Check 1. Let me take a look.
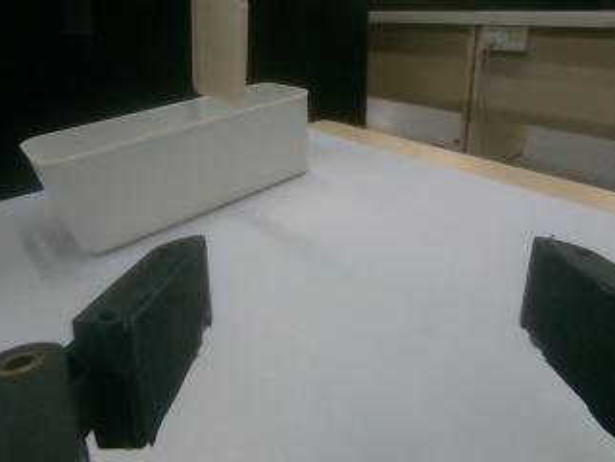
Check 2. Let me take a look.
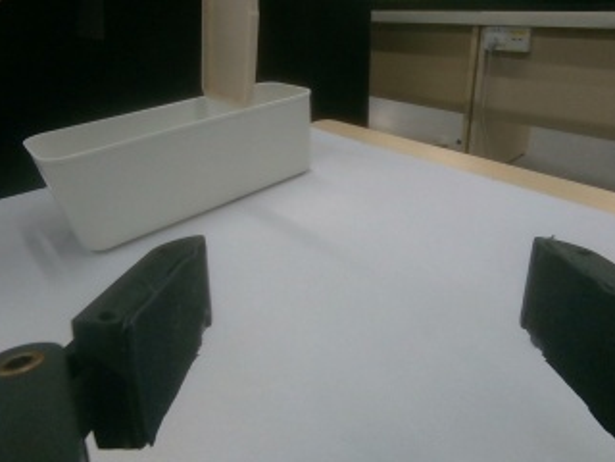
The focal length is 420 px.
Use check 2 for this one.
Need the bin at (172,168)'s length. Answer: Approximately 257 millimeters
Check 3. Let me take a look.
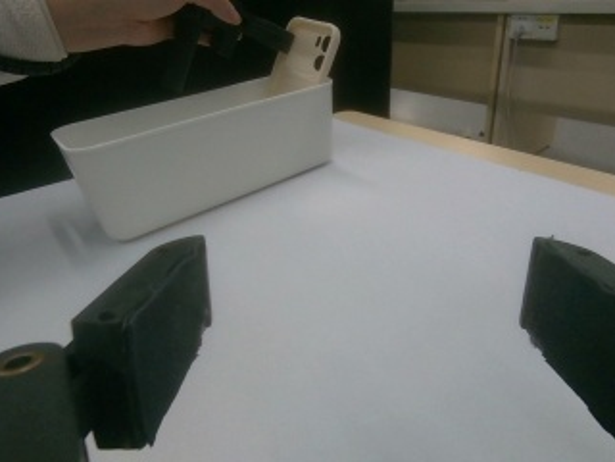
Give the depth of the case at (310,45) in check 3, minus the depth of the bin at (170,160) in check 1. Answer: 99 millimeters
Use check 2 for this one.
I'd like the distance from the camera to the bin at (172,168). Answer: Approximately 388 millimeters
